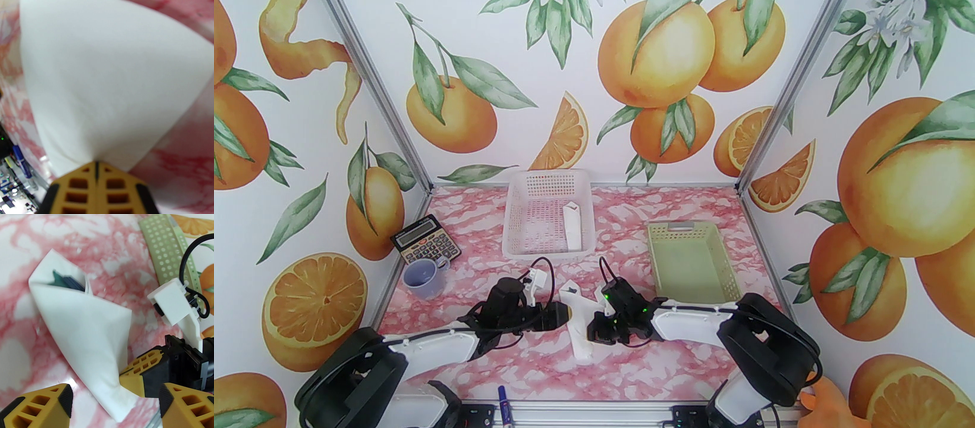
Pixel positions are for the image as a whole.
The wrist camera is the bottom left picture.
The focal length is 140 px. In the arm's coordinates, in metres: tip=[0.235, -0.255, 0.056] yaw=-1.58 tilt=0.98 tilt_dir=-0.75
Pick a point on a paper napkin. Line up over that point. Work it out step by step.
Paper napkin: pixel (85, 331)
Where the gripper would land: (69, 375)
Offset right in the image ~ 0.014 m
Offset up in the image ~ 0.044 m
Image right, in the arm's axes = (cos(yaw), sin(yaw)) = (cos(-1.58), sin(-1.58)) = (-0.009, -1.000)
Image up, in the arm's axes = (-sin(yaw), cos(yaw)) = (1.000, -0.009)
Move = offset right * image right + offset up * image up = 0.014 * (-0.009, -1.000) + 0.044 * (1.000, -0.009) = (0.044, -0.014) m
Target = tip + move = (0.235, -0.255) + (0.044, -0.014) = (0.279, -0.269) m
Length of the move = sqrt(0.044**2 + (-0.014)**2) = 0.046 m
Lined up already (within 0.02 m)? 0.046 >= 0.02, so no
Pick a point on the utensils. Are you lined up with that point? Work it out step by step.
Utensils: pixel (68, 281)
Where the gripper would land: (69, 375)
Offset right in the image ~ -0.008 m
Offset up in the image ~ 0.094 m
Image right, in the arm's axes = (cos(yaw), sin(yaw)) = (cos(-1.58), sin(-1.58)) = (-0.009, -1.000)
Image up, in the arm's axes = (-sin(yaw), cos(yaw)) = (1.000, -0.009)
Move = offset right * image right + offset up * image up = -0.008 * (-0.009, -1.000) + 0.094 * (1.000, -0.009) = (0.094, 0.007) m
Target = tip + move = (0.235, -0.255) + (0.094, 0.007) = (0.329, -0.248) m
Length of the move = sqrt(0.094**2 + 0.007**2) = 0.094 m
Lined up (within 0.02 m)? 0.094 >= 0.02, so no
